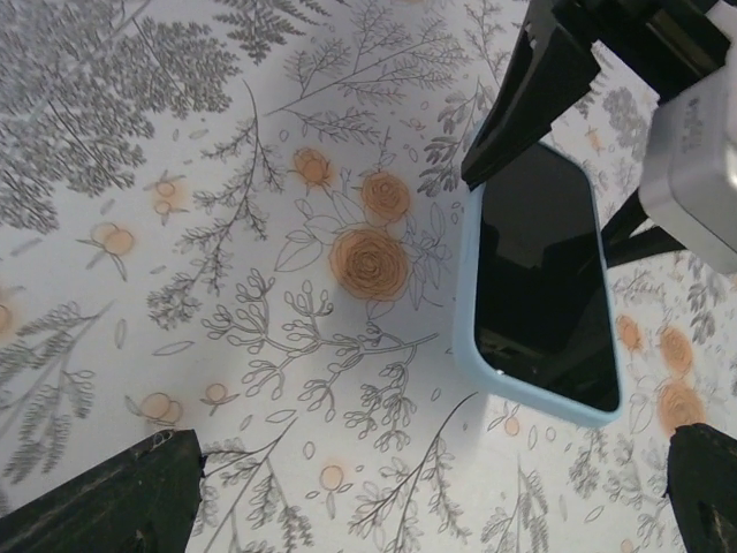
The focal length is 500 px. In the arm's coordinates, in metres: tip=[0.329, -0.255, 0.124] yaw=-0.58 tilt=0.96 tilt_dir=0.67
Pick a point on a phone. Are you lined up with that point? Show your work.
Phone: pixel (533, 322)
Spot straight below the gripper: (307, 487)
Offset right in the picture: about 0.071 m
Offset up in the picture: about 0.058 m
Picture right, in the arm's axes = (cos(yaw), sin(yaw)) = (cos(-0.58), sin(-0.58)) = (0.836, -0.548)
Picture up, in the arm's axes = (-sin(yaw), cos(yaw)) = (0.548, 0.836)
Move = offset right * picture right + offset up * picture up = 0.071 * (0.836, -0.548) + 0.058 * (0.548, 0.836) = (0.091, 0.010) m
Target = tip + move = (0.329, -0.255) + (0.091, 0.010) = (0.420, -0.245) m
Distance to move = sqrt(0.091^2 + 0.010^2) = 0.092 m
Lined up (within 0.02 m)? 0.092 >= 0.02, so no
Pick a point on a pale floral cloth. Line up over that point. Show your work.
Pale floral cloth: pixel (198, 152)
Spot straight below the gripper: (307, 487)
Offset right in the picture: about -0.064 m
Offset up in the picture: about 0.136 m
Picture right, in the arm's axes = (cos(yaw), sin(yaw)) = (cos(-0.58), sin(-0.58)) = (0.836, -0.548)
Picture up, in the arm's axes = (-sin(yaw), cos(yaw)) = (0.548, 0.836)
Move = offset right * picture right + offset up * picture up = -0.064 * (0.836, -0.548) + 0.136 * (0.548, 0.836) = (0.021, 0.149) m
Target = tip + move = (0.329, -0.255) + (0.021, 0.149) = (0.350, -0.106) m
Distance to move = sqrt(0.021^2 + 0.149^2) = 0.150 m
Already lined up (within 0.02 m)? 0.150 >= 0.02, so no
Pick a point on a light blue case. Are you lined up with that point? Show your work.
Light blue case: pixel (507, 386)
Spot straight below the gripper: (307, 487)
Offset right in the picture: about 0.054 m
Offset up in the picture: about 0.031 m
Picture right, in the arm's axes = (cos(yaw), sin(yaw)) = (cos(-0.58), sin(-0.58)) = (0.836, -0.548)
Picture up, in the arm's axes = (-sin(yaw), cos(yaw)) = (0.548, 0.836)
Move = offset right * picture right + offset up * picture up = 0.054 * (0.836, -0.548) + 0.031 * (0.548, 0.836) = (0.062, -0.004) m
Target = tip + move = (0.329, -0.255) + (0.062, -0.004) = (0.391, -0.259) m
Distance to move = sqrt(0.062^2 + (-0.004)^2) = 0.062 m
Lined up (within 0.02 m)? 0.062 >= 0.02, so no
